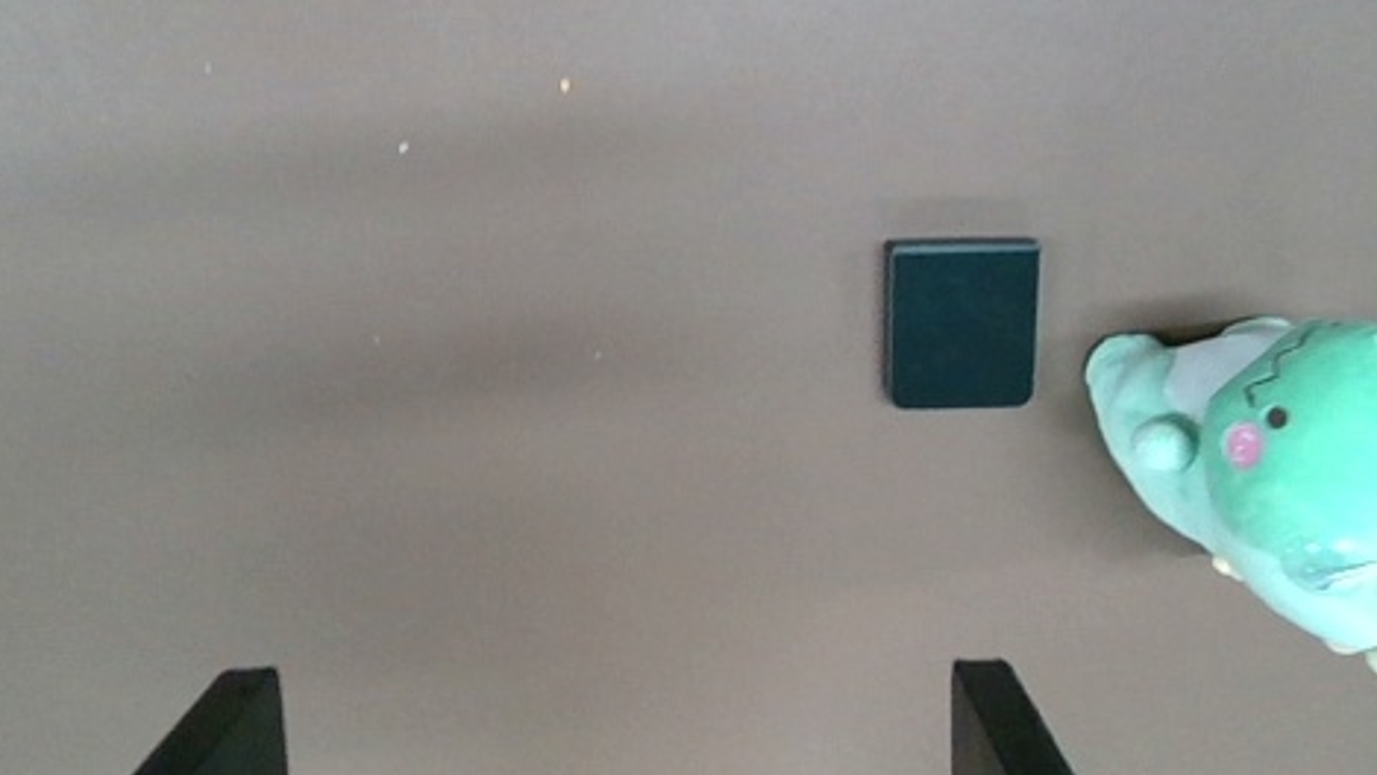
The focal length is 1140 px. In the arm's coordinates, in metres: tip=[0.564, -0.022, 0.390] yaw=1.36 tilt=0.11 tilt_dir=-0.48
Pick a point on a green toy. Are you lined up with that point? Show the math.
Green toy: pixel (1322, 456)
Going straight down, the gripper lands at: (688, 213)
Error right in the picture ~ 0.229 m
Error up in the picture ~ -0.061 m
Picture right, in the arm's axes = (cos(yaw), sin(yaw)) = (cos(1.36), sin(1.36)) = (0.209, 0.978)
Picture up, in the arm's axes = (-sin(yaw), cos(yaw)) = (-0.978, 0.209)
Move = error right * picture right + error up * picture up = 0.229 * (0.209, 0.978) + (-0.061) * (-0.978, 0.209) = (0.108, 0.211) m
Goal = tip + move = (0.564, -0.022) + (0.108, 0.211) = (0.672, 0.189) m
Length of the move = sqrt(0.108**2 + 0.211**2) = 0.237 m
Lined up (within 0.02 m)? 0.237 >= 0.02, so no
